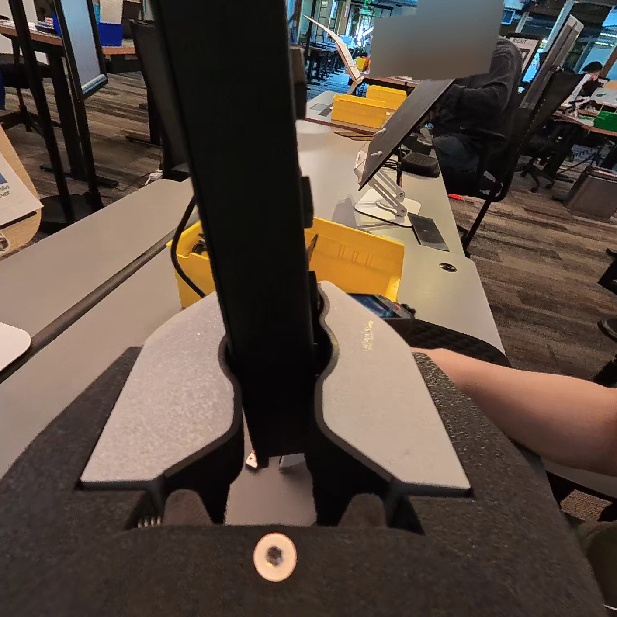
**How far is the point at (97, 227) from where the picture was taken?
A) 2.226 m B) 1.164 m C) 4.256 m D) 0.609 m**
D

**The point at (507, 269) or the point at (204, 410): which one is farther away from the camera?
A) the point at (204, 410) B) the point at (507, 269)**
B

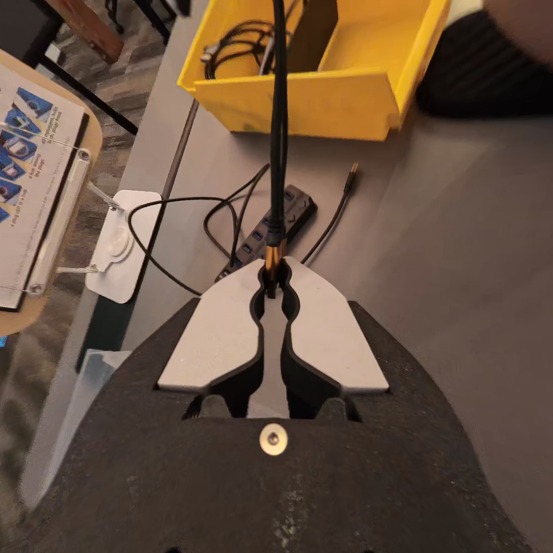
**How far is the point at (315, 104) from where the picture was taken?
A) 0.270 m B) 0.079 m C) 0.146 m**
A

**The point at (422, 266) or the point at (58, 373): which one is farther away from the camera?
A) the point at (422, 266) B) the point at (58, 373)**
B

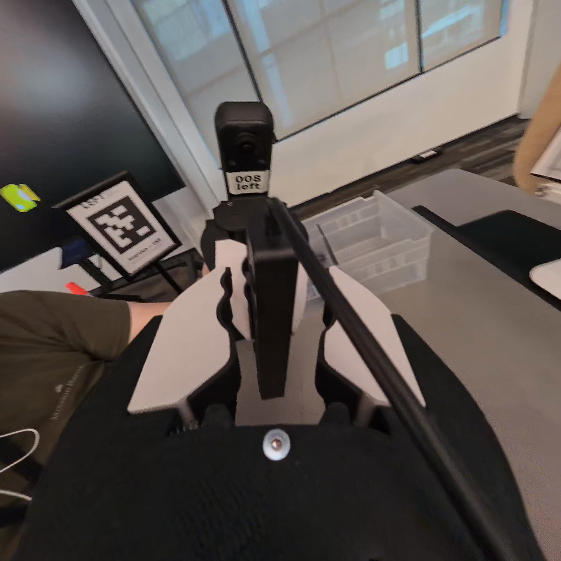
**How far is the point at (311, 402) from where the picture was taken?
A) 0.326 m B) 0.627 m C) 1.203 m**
A

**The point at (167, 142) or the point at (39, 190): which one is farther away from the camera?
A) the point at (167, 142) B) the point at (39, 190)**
A

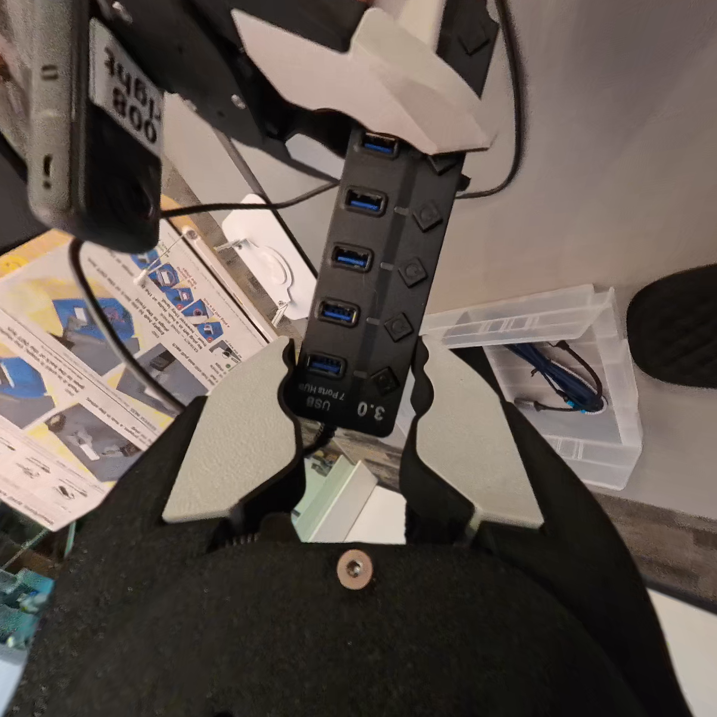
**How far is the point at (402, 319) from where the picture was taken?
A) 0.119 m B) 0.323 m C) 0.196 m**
A

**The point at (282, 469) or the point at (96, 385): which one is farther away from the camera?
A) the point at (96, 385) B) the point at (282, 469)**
A

